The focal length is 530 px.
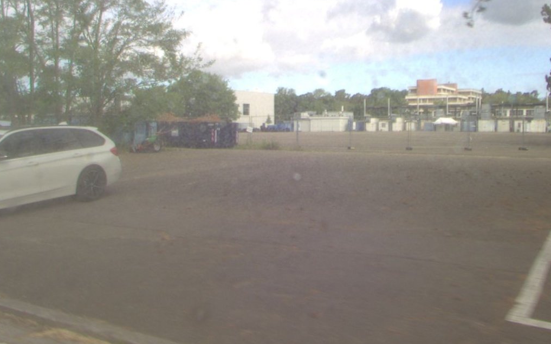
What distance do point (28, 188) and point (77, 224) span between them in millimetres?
1490

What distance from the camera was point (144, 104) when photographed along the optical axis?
930 inches

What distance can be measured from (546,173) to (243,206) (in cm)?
845

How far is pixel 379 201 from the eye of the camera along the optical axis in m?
9.54

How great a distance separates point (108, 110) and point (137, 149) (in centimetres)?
211

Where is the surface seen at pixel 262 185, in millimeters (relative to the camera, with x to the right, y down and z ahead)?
(-291, 272, 11850)

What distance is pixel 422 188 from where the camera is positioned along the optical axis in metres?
10.8

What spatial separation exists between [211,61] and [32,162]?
47.7 feet

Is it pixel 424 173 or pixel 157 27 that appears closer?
pixel 424 173

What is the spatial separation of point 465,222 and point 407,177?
15.7 feet

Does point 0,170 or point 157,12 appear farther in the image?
point 157,12

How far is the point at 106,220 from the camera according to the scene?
8299 mm

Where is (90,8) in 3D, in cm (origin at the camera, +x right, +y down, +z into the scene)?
(-774, -655, 2175)

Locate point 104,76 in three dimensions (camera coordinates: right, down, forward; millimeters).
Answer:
(-6298, -3386, 19371)

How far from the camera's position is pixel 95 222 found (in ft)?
27.1

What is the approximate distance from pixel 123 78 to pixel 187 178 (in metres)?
12.5

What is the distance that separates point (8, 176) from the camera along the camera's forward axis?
28.5 ft

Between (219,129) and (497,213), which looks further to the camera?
(219,129)

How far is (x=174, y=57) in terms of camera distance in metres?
20.6

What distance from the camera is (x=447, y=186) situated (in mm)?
11055

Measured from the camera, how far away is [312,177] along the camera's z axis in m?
12.9

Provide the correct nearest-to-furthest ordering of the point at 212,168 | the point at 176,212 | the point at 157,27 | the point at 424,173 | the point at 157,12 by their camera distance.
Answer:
1. the point at 176,212
2. the point at 424,173
3. the point at 212,168
4. the point at 157,27
5. the point at 157,12

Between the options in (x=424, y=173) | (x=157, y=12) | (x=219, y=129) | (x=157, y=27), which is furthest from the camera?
(x=219, y=129)
